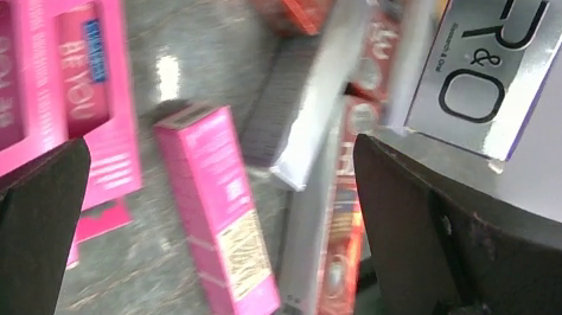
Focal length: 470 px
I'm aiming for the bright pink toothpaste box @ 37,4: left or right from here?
left
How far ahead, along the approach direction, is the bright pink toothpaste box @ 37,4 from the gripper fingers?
about 7.8 centimeters
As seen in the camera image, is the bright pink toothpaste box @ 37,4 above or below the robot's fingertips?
above
